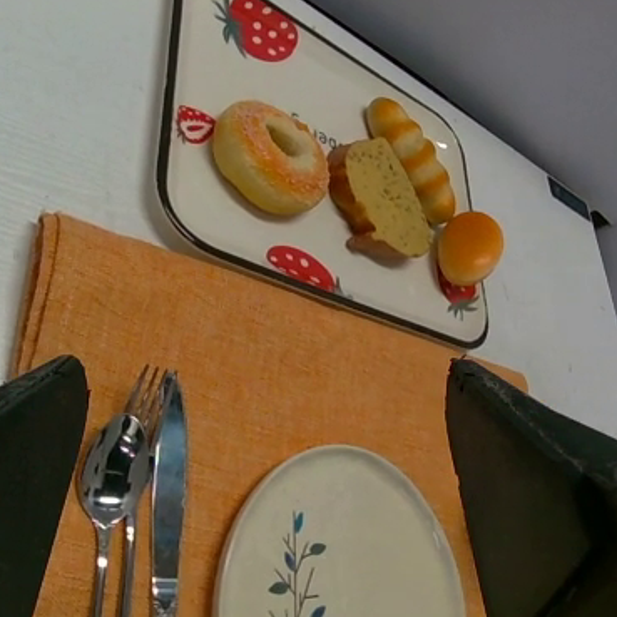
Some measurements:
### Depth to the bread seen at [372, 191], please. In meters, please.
approx. 0.549 m

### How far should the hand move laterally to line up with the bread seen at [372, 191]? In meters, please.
0.074 m right

